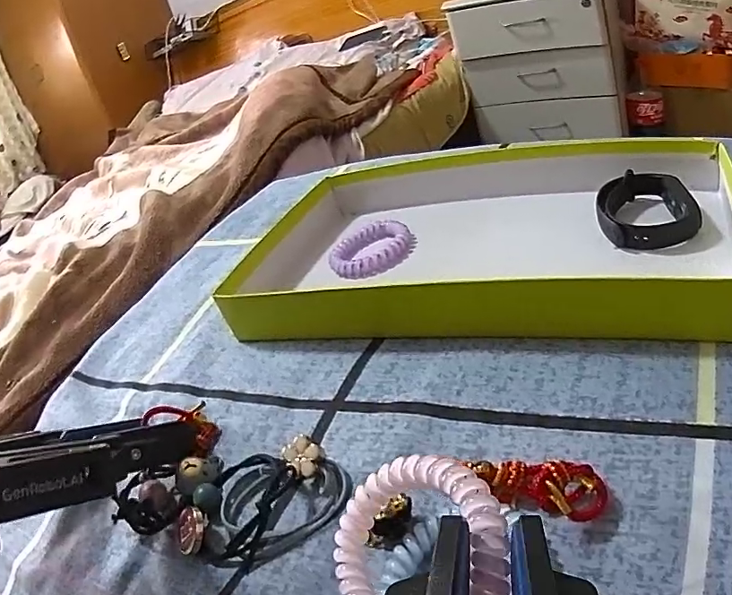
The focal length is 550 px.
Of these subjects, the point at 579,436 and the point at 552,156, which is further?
the point at 552,156

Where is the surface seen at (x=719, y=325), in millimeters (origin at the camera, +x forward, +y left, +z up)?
(185, -137, -7)

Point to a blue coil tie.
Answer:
[417, 556]

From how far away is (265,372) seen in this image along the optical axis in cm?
28.4

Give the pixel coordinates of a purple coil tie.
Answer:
(373, 247)

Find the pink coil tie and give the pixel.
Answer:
(417,512)

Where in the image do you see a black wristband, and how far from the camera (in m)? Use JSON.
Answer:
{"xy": [648, 210], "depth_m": 0.284}

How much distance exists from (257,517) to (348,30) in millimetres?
1901

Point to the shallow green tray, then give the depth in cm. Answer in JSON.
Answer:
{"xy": [489, 314], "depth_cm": 23.2}

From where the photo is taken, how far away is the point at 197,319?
1.206ft

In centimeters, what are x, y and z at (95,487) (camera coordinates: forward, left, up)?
(17.3, 10.0, -6.1)

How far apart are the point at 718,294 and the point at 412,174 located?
0.24 meters

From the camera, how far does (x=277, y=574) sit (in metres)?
0.18

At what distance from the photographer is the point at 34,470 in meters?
0.16

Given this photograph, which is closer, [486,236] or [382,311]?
[382,311]

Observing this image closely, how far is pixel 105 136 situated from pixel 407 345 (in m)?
2.34

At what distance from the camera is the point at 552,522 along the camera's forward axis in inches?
6.15

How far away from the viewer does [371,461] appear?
0.673 feet

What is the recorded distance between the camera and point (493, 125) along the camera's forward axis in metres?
1.40

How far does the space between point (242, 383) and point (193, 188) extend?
0.71 metres

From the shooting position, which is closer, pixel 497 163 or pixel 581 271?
pixel 581 271

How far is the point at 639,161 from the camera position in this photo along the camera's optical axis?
29.8 cm
